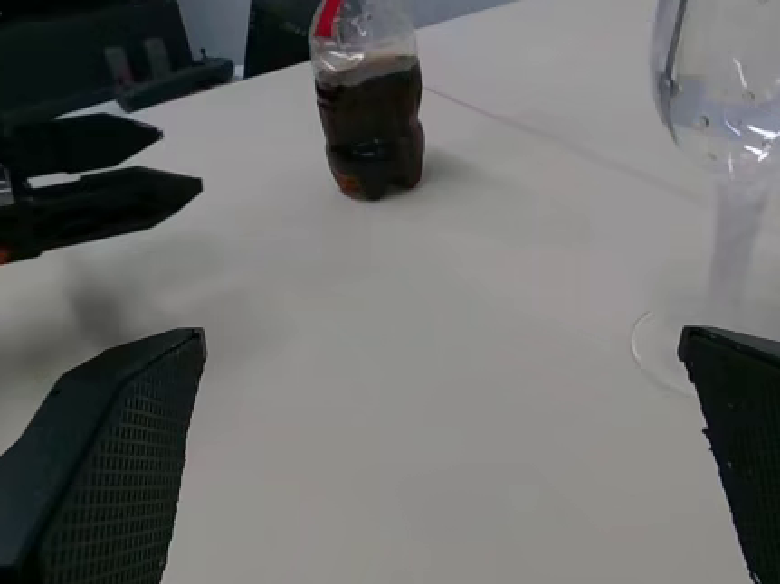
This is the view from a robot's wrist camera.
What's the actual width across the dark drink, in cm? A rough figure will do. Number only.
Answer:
6
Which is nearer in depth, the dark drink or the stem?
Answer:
stem
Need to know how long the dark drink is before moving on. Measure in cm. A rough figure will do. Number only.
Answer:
8
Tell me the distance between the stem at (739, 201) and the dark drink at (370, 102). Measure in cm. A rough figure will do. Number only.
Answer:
22
